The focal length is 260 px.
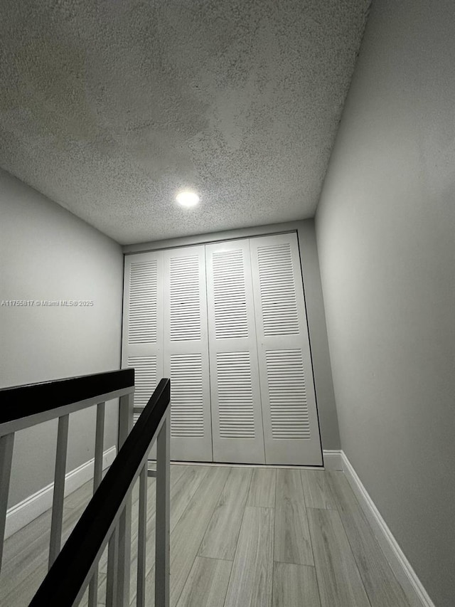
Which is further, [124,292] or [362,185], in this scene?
[124,292]

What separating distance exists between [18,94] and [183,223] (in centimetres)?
148

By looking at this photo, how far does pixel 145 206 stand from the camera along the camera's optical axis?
7.47 feet

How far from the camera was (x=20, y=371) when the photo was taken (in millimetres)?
1756

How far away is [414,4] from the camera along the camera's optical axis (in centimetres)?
75

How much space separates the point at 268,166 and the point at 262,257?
97cm

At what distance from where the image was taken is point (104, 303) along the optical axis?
105 inches

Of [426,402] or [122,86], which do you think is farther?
[122,86]

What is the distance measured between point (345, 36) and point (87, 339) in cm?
261

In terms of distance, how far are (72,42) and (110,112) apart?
0.31 metres

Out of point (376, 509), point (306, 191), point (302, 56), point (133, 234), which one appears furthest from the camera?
point (133, 234)

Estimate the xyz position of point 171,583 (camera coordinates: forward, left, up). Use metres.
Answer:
(1.16, 0.25, -1.23)

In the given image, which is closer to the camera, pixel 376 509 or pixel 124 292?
pixel 376 509

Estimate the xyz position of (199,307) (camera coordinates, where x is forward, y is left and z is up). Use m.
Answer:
(2.73, 0.29, -0.04)

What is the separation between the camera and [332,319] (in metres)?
2.17

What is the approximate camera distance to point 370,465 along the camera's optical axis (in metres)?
1.47

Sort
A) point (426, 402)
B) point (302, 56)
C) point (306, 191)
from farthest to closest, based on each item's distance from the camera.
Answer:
point (306, 191)
point (302, 56)
point (426, 402)

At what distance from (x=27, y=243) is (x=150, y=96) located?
135cm

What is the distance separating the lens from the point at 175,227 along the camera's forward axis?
2678 millimetres

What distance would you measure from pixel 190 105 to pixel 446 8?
1066mm

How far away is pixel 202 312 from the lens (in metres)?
2.71

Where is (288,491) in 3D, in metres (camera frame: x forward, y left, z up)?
(1.89, -0.44, -1.35)

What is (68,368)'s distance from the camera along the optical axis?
2.13m
